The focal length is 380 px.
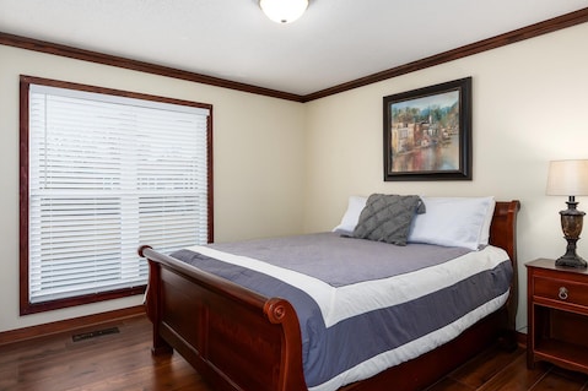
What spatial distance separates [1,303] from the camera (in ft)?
9.29

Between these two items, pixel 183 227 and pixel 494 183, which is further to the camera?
pixel 183 227

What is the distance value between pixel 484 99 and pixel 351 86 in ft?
4.79

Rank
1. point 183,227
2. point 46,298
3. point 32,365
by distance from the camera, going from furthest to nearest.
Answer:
point 183,227
point 46,298
point 32,365

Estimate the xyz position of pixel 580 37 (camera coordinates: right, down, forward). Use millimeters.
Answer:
(1950, -1083, 2664)

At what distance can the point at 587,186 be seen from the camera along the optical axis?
2.35 m

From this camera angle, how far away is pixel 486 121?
3.17 metres

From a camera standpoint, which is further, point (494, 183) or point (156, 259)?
point (494, 183)

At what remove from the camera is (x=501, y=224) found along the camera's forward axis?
2.96 metres

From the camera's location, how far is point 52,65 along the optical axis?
9.95 feet

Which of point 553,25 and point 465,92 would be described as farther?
point 465,92

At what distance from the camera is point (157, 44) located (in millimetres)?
3068

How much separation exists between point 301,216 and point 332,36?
2.43 m

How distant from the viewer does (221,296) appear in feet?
6.34

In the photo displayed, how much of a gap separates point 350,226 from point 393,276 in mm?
1560

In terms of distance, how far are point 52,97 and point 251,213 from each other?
7.25 feet

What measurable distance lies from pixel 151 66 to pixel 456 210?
2.97 m

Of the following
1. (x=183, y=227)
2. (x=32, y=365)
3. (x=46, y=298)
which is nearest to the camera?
(x=32, y=365)

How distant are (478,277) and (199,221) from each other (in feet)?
8.59

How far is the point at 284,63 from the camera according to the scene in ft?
11.7

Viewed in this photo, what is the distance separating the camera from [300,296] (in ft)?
5.48

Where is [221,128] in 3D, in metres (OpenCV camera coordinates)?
(-0.78, -0.73, 4.05)

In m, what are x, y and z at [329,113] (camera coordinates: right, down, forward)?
(0.42, -0.99, 4.56)
